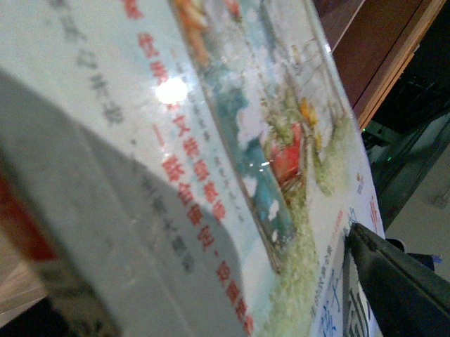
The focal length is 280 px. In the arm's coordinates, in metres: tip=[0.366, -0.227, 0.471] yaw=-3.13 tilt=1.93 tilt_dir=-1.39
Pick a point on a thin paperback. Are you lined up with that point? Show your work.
Thin paperback: pixel (211, 140)
Spot straight below the gripper: (249, 231)
Gap right in the image ≈ -0.025 m
Gap up in the image ≈ -0.036 m (measured in the arm's xy plane; from this camera angle, the point appears above the landing spot)
Image right, in the arm's axes = (cos(yaw), sin(yaw)) = (cos(-3.13), sin(-3.13)) = (-1.000, -0.012)
Image up, in the arm's axes = (-sin(yaw), cos(yaw)) = (0.012, -1.000)
Move = gap right · image right + gap up · image up = -0.025 · (-1.000, -0.012) + (-0.036) · (0.012, -1.000) = (0.025, 0.036) m
Target = tip + move = (0.366, -0.227) + (0.025, 0.036) = (0.391, -0.191) m
Distance to move = √(0.025² + 0.036²) = 0.044 m
Lined up (within 0.02 m)? 0.044 ≥ 0.02, so no
